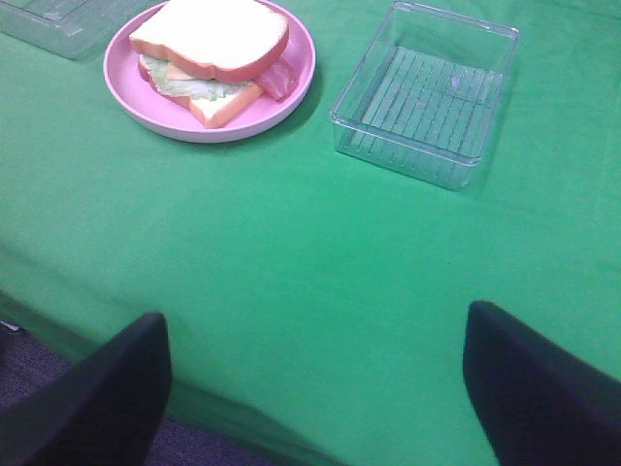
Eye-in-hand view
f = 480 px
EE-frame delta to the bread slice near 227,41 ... Left: 7.0 cm / up: 6.2 cm / forward: 38.6 cm
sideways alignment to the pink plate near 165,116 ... Left: 12.9 cm
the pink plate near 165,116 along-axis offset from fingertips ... 36.4 cm
